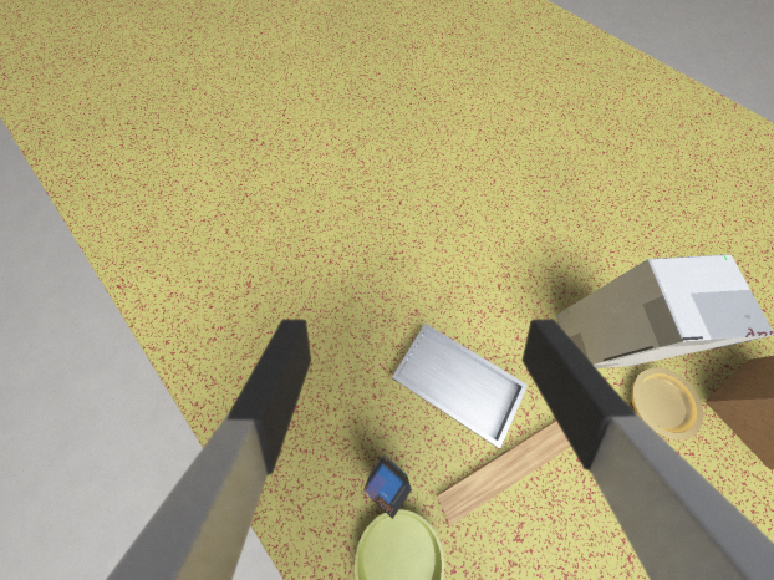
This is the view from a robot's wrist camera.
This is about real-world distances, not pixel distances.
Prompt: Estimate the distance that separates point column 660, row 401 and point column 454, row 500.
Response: Roughly 180 millimetres.

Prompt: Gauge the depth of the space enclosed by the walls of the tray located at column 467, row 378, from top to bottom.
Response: Roughly 9 millimetres.

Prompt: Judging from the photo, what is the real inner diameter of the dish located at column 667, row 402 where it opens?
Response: Roughly 43 millimetres.

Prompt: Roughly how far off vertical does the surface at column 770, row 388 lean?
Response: Roughly 0 degrees.

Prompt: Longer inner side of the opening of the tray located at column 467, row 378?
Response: Roughly 85 millimetres.

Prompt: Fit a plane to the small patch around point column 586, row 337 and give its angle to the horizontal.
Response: Roughly 90 degrees.

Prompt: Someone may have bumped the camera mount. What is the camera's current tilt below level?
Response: Roughly 68 degrees.

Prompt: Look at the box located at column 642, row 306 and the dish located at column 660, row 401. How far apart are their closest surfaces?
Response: Roughly 7 millimetres.

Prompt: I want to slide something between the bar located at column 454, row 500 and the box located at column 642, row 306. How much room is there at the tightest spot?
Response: Roughly 16 millimetres.

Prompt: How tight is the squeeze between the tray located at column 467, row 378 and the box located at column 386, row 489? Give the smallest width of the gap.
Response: Roughly 48 millimetres.

